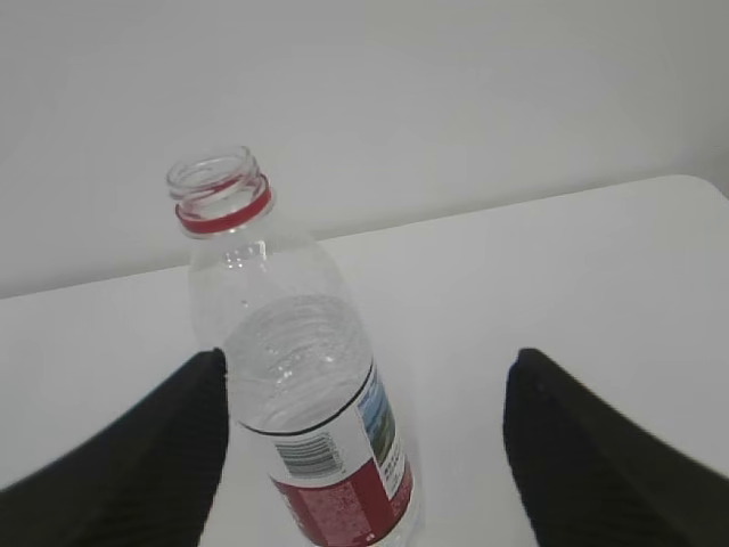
1. How far is the bottle at pixel (299,377) from me, looking through this camera? Roughly is fine. Use a full sentence.
From where the picture was taken, the bottle at pixel (299,377) is about 21 cm away.
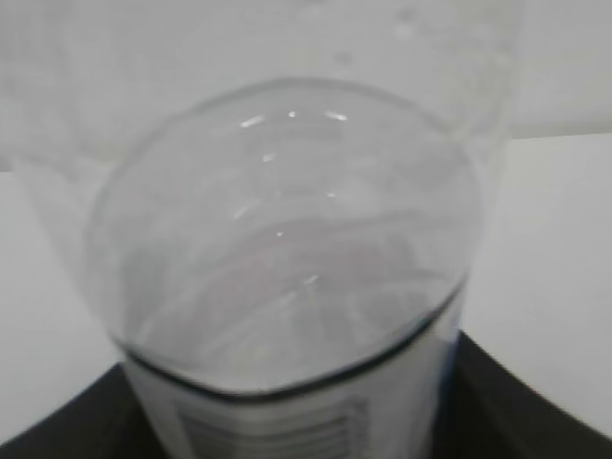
2. How far is pixel (518,245) from me, looking through this camera? Roughly is fine. Use a full sentence.
From where the picture was taken, pixel (518,245) is about 26 cm away.
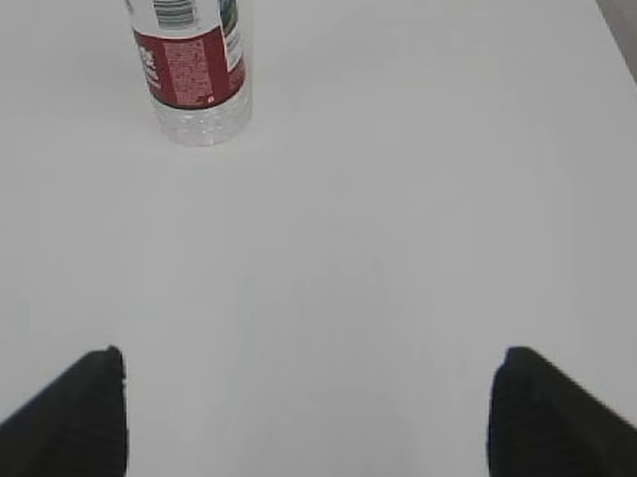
3. How far is pixel (528,58) from me, looking through this camera? Roughly is fine. Use a full sentence.
From where the picture was taken, pixel (528,58) is about 50 cm away.
